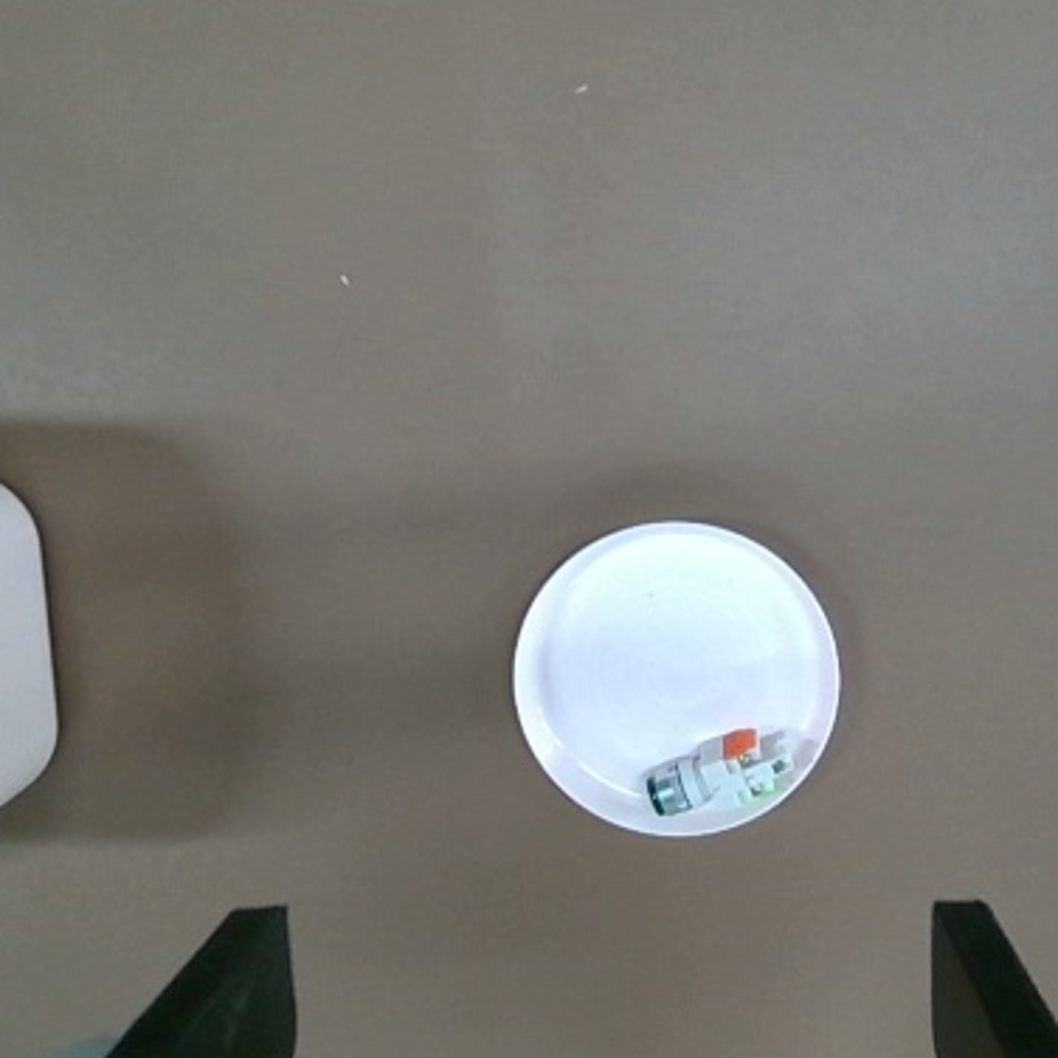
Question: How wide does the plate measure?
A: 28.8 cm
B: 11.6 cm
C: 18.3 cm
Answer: C

